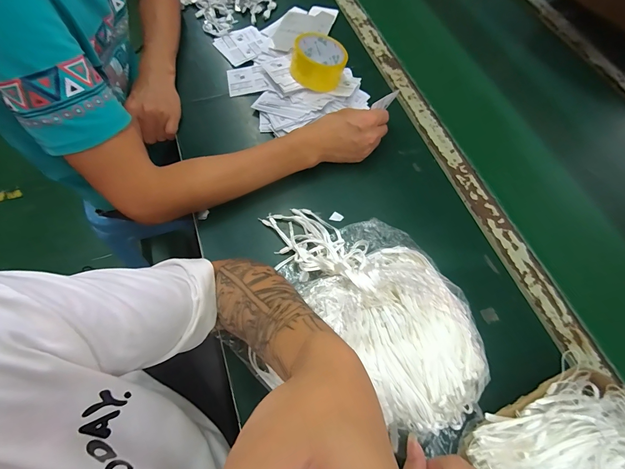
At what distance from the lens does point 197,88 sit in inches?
23.09

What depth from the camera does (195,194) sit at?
427mm

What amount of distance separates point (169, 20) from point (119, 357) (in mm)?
602

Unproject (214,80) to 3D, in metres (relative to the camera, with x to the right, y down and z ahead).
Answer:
(-0.184, -0.288, 0.591)

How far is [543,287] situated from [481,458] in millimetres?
243

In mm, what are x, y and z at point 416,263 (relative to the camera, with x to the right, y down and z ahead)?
(136, 38, 410)

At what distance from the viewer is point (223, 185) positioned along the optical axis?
43.1cm

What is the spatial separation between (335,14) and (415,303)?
0.631 m

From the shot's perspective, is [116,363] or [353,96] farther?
[353,96]

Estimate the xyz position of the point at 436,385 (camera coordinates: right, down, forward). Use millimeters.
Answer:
(140, 171, 357)

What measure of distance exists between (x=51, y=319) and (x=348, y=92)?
1.731 ft

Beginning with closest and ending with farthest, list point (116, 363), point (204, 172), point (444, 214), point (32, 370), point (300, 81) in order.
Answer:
point (32, 370) < point (116, 363) < point (204, 172) < point (444, 214) < point (300, 81)

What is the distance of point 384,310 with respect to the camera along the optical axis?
384 mm

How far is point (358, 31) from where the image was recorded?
26.10 inches

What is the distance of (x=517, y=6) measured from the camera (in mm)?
764

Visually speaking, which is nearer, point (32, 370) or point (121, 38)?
point (32, 370)

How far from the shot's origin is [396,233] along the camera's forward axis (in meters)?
0.434

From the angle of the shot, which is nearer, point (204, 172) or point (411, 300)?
point (411, 300)

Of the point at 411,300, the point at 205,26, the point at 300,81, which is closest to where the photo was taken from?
the point at 411,300

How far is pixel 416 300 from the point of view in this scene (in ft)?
1.265

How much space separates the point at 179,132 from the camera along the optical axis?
0.546 meters

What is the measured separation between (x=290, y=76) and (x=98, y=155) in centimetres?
33.9

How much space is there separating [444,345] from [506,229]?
21.6 cm
